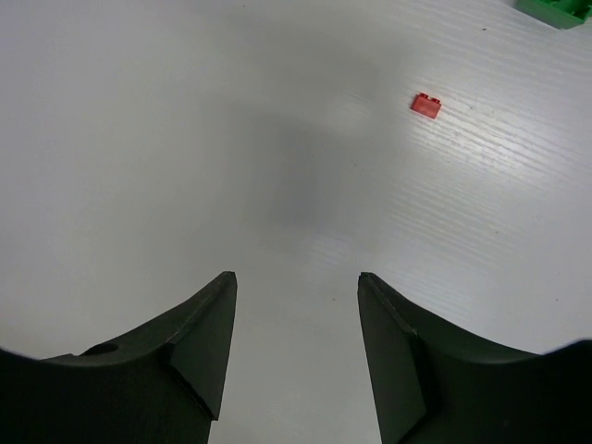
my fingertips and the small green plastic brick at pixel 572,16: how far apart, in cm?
20 cm.
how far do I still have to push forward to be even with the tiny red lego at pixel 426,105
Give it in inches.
5 in.
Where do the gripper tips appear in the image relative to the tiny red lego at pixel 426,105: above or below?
Below.
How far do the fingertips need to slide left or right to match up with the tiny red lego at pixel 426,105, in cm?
8 cm right.
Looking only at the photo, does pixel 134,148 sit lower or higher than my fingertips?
Higher.
